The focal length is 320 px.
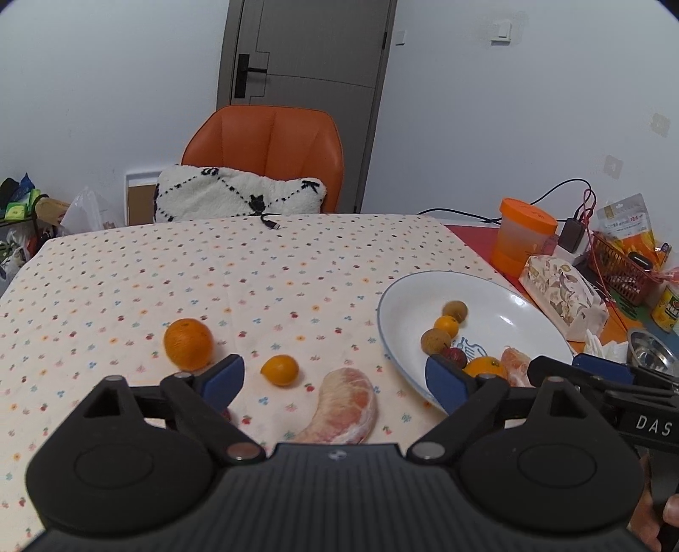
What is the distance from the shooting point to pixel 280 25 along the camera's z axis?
1.157m

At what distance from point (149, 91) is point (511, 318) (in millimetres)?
1681

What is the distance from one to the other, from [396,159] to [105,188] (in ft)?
5.067

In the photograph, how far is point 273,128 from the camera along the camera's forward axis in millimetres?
843

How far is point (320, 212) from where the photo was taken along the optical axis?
83.0cm

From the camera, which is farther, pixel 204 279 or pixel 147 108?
pixel 147 108

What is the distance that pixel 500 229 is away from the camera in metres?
0.457

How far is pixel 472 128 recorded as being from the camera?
1.014 meters

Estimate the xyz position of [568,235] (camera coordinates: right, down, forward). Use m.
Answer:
(0.482, -0.099, 0.524)

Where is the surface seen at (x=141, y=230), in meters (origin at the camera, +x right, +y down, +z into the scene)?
(-0.297, -0.080, 0.407)

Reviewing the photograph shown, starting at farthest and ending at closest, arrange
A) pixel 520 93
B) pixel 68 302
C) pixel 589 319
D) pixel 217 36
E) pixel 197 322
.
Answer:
pixel 217 36 > pixel 520 93 > pixel 589 319 > pixel 68 302 > pixel 197 322

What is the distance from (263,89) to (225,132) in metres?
0.751

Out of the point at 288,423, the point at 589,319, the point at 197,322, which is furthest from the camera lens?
the point at 589,319

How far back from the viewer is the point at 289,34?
1201mm

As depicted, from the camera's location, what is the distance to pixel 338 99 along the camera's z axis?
1.500m

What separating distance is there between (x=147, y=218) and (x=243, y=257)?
1329mm

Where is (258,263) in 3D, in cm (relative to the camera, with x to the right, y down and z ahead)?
(-9.5, -2.4, 37.2)

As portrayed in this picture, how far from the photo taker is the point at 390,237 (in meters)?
0.481

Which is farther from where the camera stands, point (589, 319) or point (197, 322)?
point (589, 319)

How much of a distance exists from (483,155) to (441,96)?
37.0cm

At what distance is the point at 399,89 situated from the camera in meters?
1.392

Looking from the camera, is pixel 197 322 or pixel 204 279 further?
pixel 204 279

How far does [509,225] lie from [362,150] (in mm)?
1471
